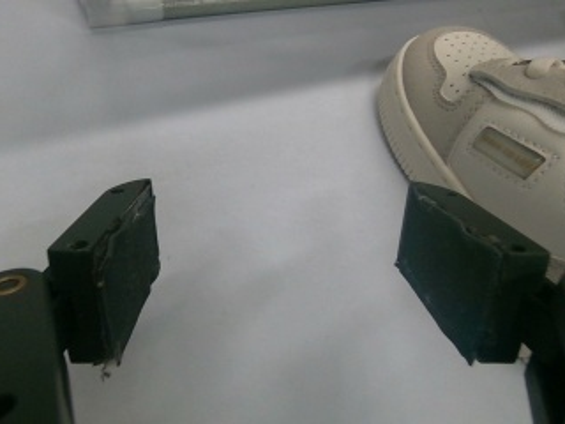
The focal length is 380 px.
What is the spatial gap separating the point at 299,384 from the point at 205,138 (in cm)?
9.8

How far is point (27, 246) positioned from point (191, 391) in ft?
0.22

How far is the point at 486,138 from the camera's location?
0.468 feet

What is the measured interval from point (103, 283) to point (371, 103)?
165 millimetres

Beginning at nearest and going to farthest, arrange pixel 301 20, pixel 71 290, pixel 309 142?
pixel 71 290 < pixel 309 142 < pixel 301 20

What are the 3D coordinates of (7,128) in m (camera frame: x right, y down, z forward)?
(-0.099, -0.030, 0.130)

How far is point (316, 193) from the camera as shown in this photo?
0.16 metres

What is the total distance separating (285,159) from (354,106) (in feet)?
0.18

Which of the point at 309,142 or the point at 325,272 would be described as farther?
the point at 309,142

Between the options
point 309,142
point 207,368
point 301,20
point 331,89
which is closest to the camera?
point 207,368

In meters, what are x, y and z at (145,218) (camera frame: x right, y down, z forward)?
(-0.034, 0.001, 0.091)

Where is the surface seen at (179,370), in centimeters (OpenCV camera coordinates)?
(-3.0, 4.6, 10.8)

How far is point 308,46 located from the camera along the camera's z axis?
20.7cm

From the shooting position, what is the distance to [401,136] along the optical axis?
0.17 m

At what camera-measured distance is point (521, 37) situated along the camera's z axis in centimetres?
28.2

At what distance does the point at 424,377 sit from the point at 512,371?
0.03m

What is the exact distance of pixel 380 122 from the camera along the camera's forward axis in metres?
0.19

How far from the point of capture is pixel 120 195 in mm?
89

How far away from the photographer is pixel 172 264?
124 mm

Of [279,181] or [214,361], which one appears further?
[279,181]

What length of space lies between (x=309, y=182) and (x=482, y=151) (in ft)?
0.21

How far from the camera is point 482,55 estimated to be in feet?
0.55

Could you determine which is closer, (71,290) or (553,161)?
(71,290)
